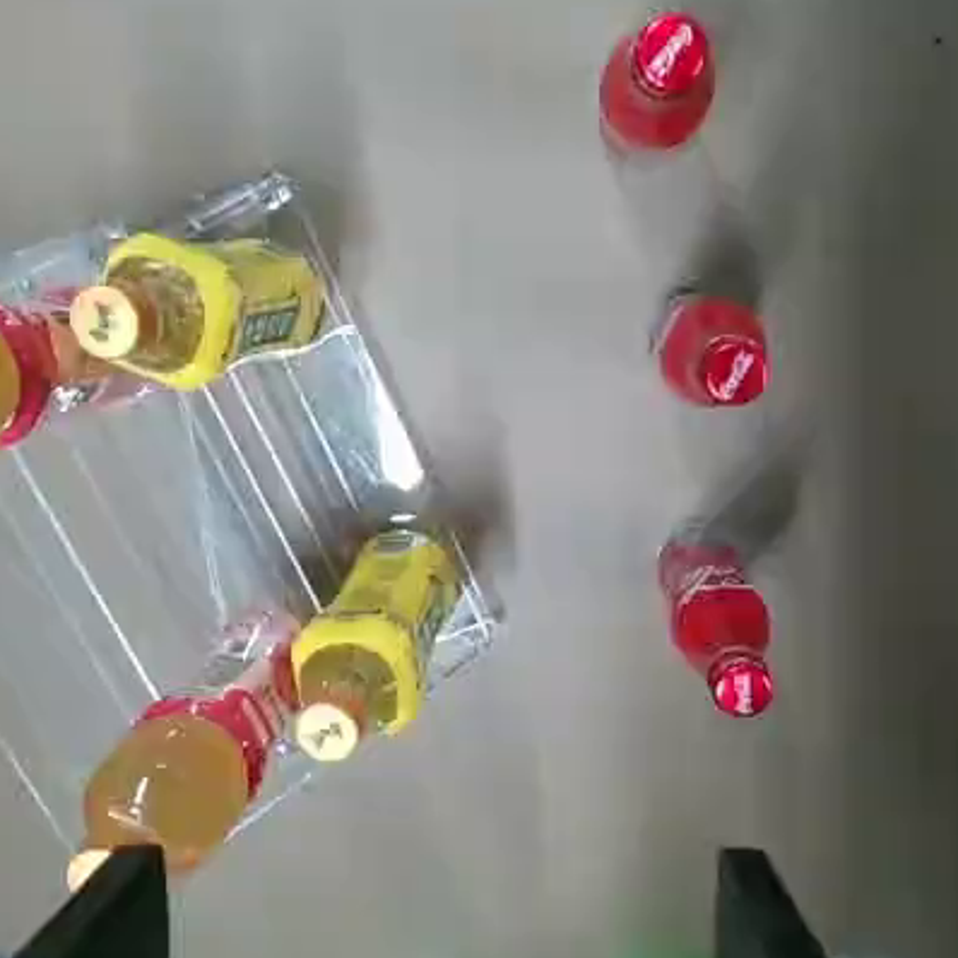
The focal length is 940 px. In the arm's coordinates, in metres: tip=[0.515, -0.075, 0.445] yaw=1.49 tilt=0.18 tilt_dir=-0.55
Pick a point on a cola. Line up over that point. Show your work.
Cola: at (711, 352)
Going straight down, the gripper lands at: (554, 438)
Offset right in the image: about 0.072 m
Offset up in the image: about 0.065 m
Image right, in the arm's axes = (cos(yaw), sin(yaw)) = (cos(1.49), sin(1.49)) = (0.081, 0.997)
Image up, in the arm's axes = (-sin(yaw), cos(yaw)) = (-0.997, 0.081)
Move = offset right * image right + offset up * image up = 0.072 * (0.081, 0.997) + 0.065 * (-0.997, 0.081) = (-0.059, 0.077) m
New position = tip + move = (0.515, -0.075) + (-0.059, 0.077) = (0.456, 0.002) m
Distance to move = sqrt((-0.059)^2 + 0.077^2) = 0.097 m
Lined up before the move (within 0.02 m)? 0.097 >= 0.02, so no
